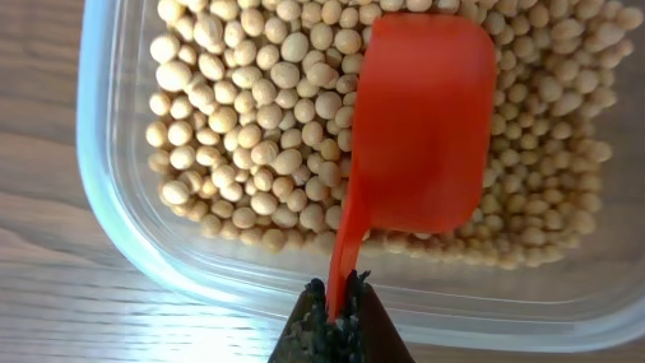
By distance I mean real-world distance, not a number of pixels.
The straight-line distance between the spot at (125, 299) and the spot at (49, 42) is 11 cm.
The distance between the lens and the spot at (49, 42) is 17 cm.
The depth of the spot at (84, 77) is 10 cm.
